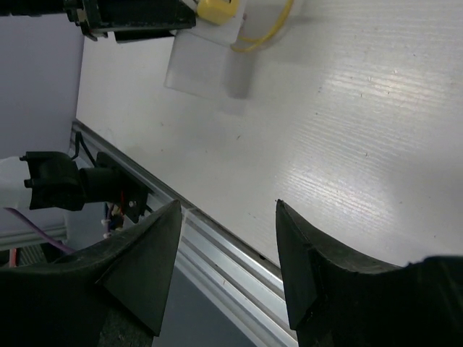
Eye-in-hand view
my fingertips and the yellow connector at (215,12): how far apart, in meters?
It measures 0.188 meters.
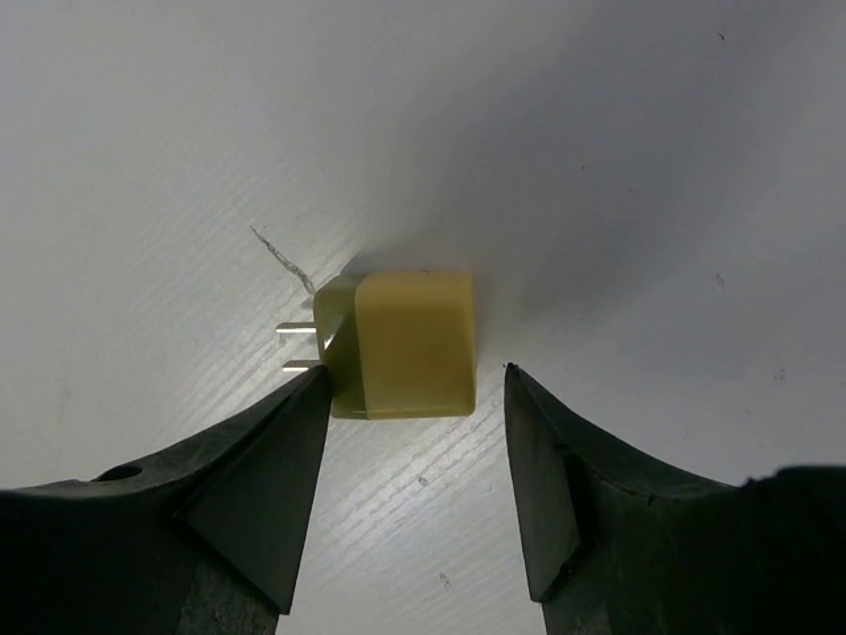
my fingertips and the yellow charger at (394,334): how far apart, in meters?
It measures 0.017 meters.
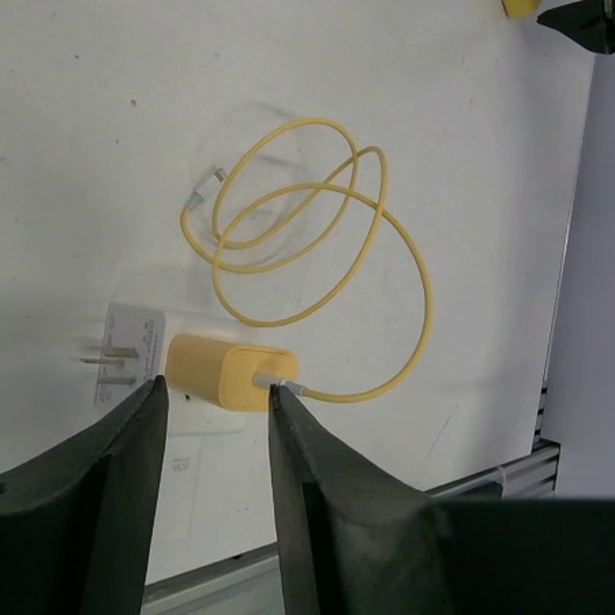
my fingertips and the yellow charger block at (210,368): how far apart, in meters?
It measures 0.071 meters.
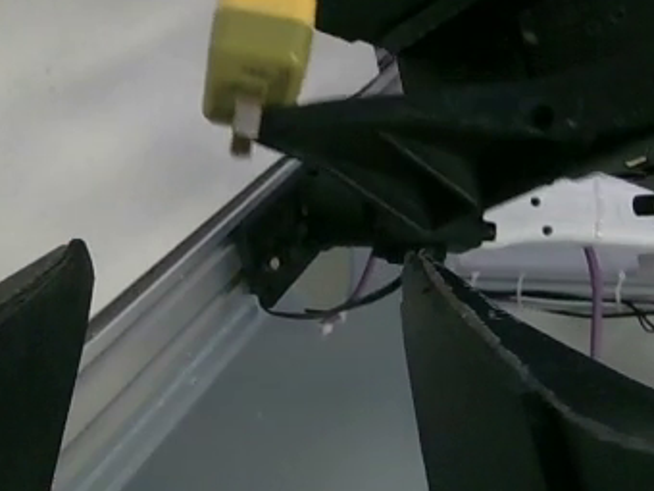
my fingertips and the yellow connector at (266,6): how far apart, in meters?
It measures 0.077 meters.
